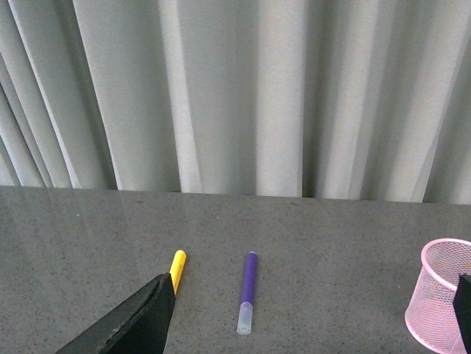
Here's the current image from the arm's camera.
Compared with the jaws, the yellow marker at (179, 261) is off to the left.
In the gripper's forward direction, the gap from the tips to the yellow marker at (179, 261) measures 30.2 centimetres.
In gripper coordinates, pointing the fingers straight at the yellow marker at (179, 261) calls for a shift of 14.5 centimetres to the left and 22.3 centimetres down.
